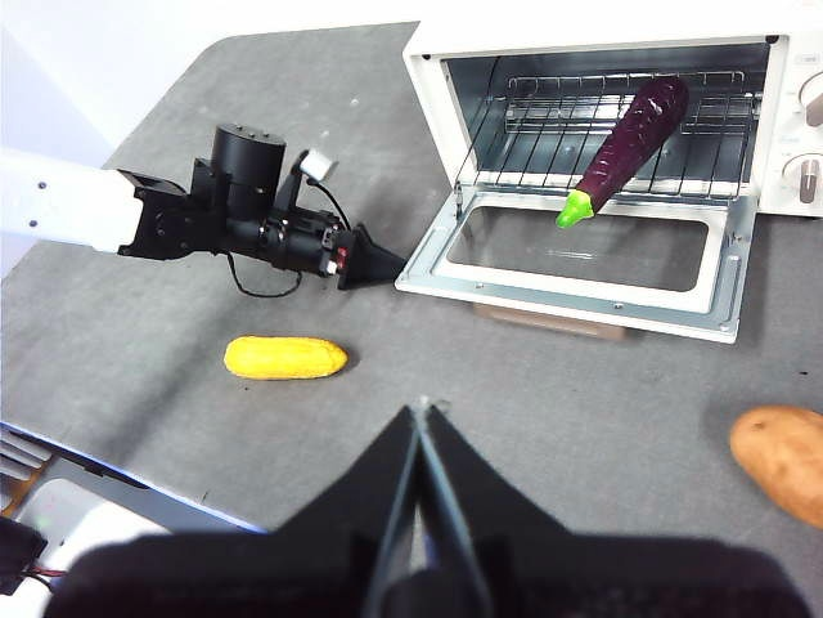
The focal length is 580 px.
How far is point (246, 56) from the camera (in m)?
1.032
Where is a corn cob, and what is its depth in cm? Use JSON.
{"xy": [286, 355], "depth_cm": 56.5}
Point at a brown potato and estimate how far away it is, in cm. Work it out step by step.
Pixel: (781, 464)
Edges: (776, 404), (776, 504)
Apparent span = 504 - 404 = 100 px
True span ≈ 6.5 cm
Depth = focal length * true span / apparent span = 580 * 6.5 / 100 = 37.7 cm
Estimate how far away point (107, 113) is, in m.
1.494
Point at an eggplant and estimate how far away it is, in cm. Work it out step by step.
Pixel: (634, 135)
Edges: (583, 219), (678, 78)
Apparent span = sqrt((678 - 583)^2 + (219 - 78)^2) = 170 px
True span ≈ 14.6 cm
Depth = focal length * true span / apparent span = 580 * 14.6 / 170 = 49.8 cm
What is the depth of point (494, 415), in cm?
50.6
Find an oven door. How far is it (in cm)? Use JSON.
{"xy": [583, 291], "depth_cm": 50.6}
